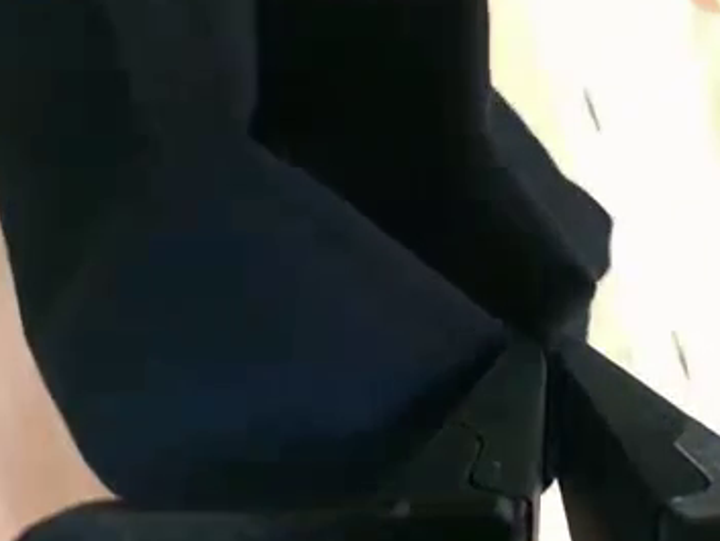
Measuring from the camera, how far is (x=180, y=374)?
0.137 m

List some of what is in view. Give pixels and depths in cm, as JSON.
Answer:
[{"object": "napkin", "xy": [292, 313], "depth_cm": 13.5}]

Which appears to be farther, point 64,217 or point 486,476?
point 64,217

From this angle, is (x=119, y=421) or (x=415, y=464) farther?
(x=119, y=421)

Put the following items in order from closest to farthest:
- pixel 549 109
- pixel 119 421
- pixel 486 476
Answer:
pixel 486 476 → pixel 119 421 → pixel 549 109

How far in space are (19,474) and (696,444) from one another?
0.152 meters

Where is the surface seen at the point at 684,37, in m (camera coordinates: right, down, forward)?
(0.124, -0.090, 0.236)

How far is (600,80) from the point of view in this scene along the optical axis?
22.2 cm

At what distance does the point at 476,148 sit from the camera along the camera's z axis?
137 millimetres

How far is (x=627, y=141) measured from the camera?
0.222 meters

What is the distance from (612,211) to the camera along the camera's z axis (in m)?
0.215

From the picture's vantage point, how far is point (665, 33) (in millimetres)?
234

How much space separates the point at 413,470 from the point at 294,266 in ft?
0.251

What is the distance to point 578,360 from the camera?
0.089m

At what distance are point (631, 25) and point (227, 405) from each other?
0.639 ft

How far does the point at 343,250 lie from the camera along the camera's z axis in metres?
0.136

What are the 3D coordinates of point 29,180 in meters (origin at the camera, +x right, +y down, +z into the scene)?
(-0.066, -0.018, 0.147)

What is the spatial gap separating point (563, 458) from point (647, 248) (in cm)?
15.2
